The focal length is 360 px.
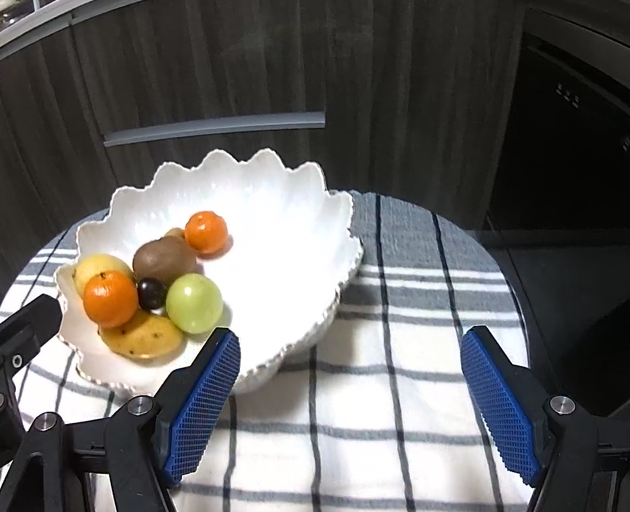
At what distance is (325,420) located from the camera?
0.809 feet

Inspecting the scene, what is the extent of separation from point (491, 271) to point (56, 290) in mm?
493

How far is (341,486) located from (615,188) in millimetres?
460

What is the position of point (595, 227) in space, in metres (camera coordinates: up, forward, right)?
(0.035, 0.396, 0.392)

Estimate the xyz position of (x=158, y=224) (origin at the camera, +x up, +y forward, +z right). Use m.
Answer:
(0.034, 0.383, -0.178)

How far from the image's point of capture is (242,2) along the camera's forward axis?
57.3cm

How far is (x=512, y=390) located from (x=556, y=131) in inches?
22.88

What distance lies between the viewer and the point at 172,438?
7.1 centimetres

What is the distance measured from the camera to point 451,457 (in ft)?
0.699

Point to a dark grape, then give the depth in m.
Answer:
(151, 292), 0.281 m

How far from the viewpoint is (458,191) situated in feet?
2.795

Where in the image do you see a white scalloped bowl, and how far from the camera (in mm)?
(285,252), 360 mm

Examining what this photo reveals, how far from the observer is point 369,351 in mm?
284

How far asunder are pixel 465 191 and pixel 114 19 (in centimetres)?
94.8

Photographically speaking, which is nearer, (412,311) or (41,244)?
(412,311)

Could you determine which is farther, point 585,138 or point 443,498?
point 585,138

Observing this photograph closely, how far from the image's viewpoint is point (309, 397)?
0.261 m

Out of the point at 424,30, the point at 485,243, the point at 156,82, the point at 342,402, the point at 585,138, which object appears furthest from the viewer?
the point at 485,243

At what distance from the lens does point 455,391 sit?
24.9 centimetres
